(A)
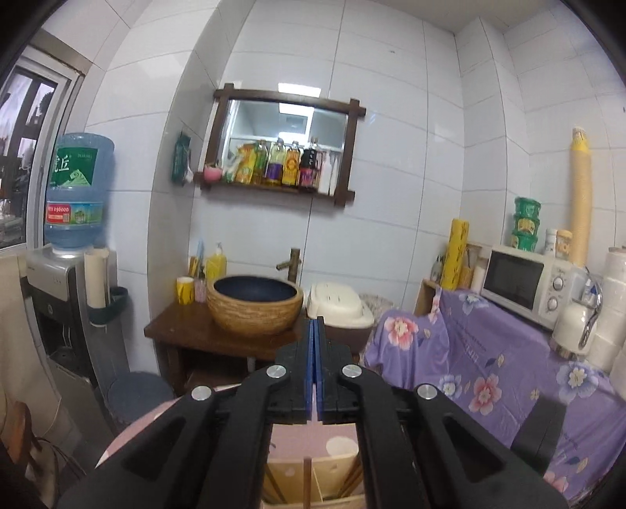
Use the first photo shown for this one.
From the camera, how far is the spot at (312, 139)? The spot at (312, 139) appears at a camera distance of 999 mm.
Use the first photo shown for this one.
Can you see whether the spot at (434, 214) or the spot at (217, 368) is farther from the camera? Between the spot at (434, 214) and the spot at (217, 368), the object deeper in the scene is the spot at (434, 214).
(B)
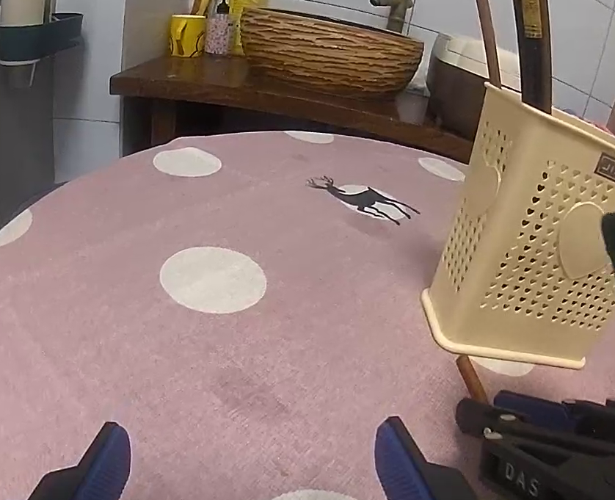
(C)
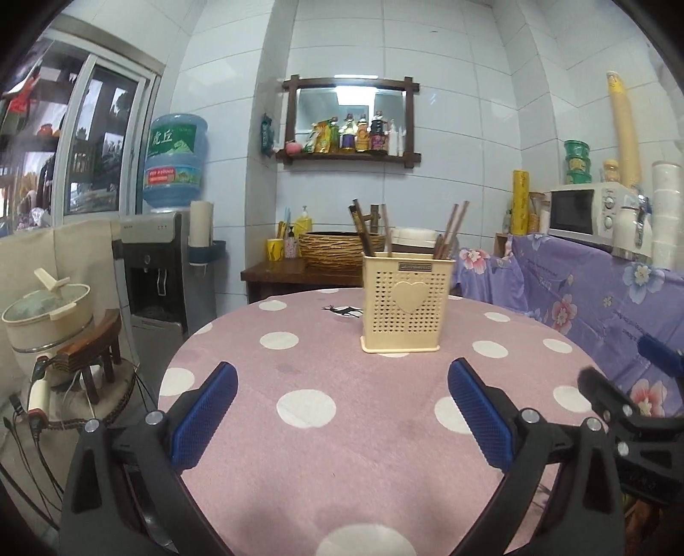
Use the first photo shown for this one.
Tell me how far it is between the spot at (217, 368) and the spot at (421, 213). A straight line from the spot at (217, 368) to the spot at (421, 213) would be 1298 mm long.
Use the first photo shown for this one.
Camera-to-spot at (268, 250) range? The spot at (268, 250) appears at a camera distance of 1154 mm.
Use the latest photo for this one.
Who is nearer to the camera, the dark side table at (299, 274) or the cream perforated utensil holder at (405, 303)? Of the dark side table at (299, 274) and the cream perforated utensil holder at (405, 303), the shallower in depth is the cream perforated utensil holder.
